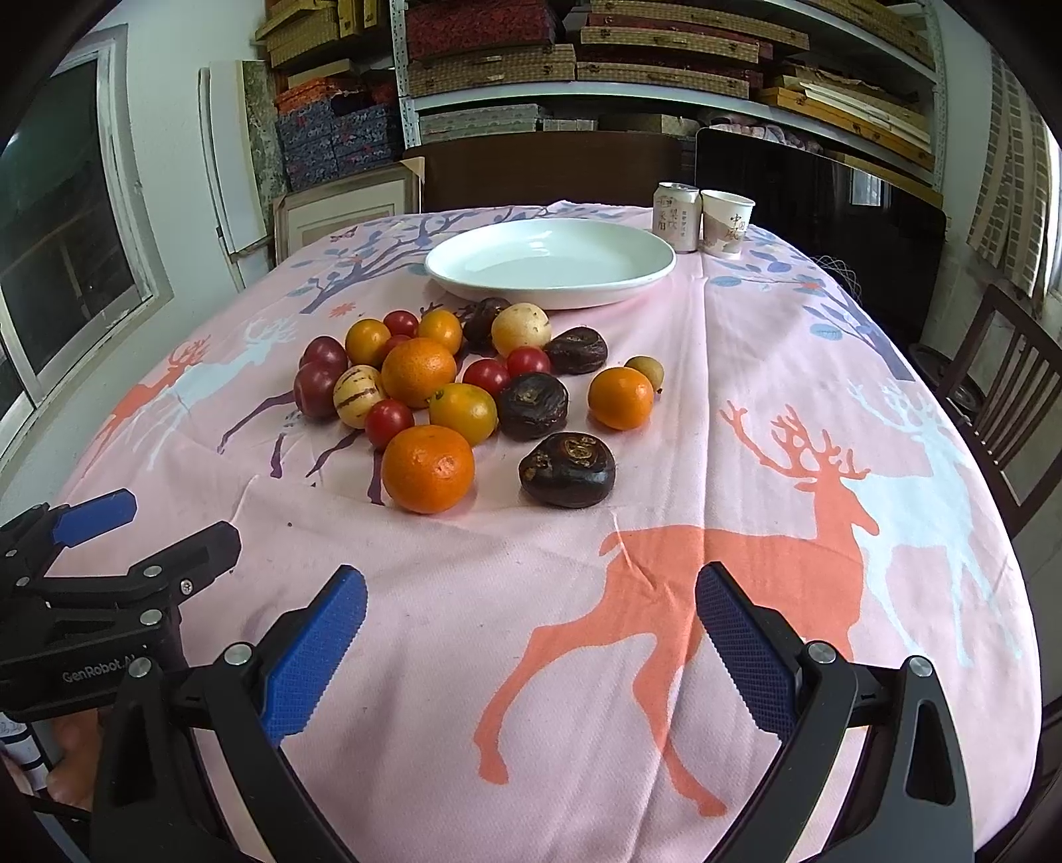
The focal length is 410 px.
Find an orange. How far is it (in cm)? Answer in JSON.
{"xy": [429, 465], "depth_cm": 17.8}
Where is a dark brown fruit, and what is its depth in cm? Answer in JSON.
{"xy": [532, 405], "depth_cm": 22.4}
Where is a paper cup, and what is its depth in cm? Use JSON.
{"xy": [728, 214], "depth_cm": 39.9}
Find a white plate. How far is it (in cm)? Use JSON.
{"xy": [543, 261], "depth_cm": 42.6}
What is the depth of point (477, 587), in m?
0.165
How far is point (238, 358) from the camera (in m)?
0.335
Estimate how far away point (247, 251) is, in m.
1.135
